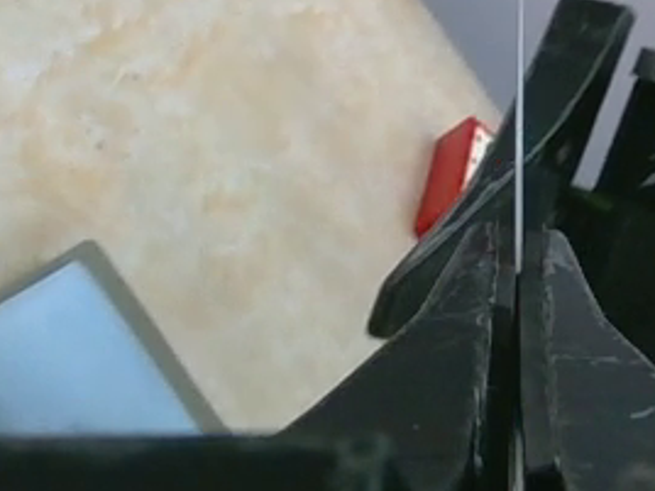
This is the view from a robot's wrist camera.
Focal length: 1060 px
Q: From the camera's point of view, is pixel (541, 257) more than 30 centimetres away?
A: No
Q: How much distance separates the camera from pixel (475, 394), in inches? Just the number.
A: 3.5
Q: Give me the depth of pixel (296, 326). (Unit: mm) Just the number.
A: 518
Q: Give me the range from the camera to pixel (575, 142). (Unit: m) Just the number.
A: 0.268
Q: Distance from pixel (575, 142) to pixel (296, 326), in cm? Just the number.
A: 26.9
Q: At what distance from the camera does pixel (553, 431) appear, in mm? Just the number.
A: 79
